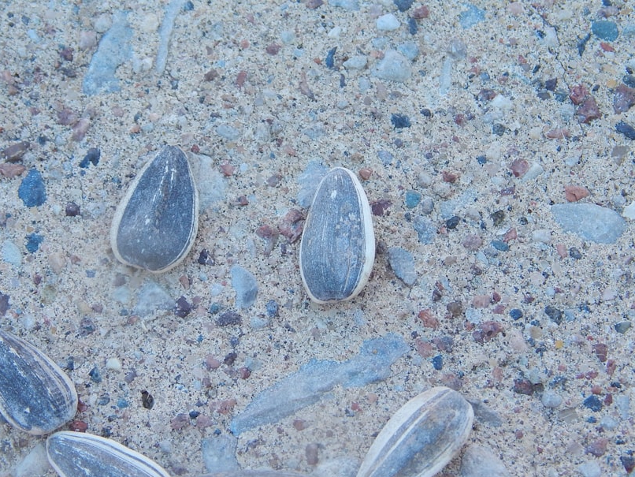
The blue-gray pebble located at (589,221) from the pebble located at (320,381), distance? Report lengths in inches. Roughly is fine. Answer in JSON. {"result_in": 1}
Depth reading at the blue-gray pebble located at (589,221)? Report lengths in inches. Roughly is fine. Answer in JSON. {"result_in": 4}
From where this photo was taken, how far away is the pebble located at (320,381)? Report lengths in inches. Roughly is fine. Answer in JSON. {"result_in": 4}
